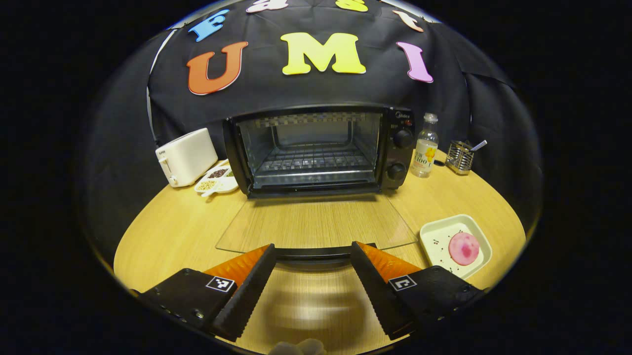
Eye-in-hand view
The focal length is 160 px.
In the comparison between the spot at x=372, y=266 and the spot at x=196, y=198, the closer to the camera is the spot at x=372, y=266.
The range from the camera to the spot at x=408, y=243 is 19.5 cm.
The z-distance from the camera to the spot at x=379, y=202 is 28.9 cm.
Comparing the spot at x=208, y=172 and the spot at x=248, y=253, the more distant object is the spot at x=208, y=172.
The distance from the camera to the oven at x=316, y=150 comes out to 42.0 cm.
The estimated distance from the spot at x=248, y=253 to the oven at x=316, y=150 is 35.3 cm.
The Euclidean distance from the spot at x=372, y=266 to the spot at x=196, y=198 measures 42.2 cm.
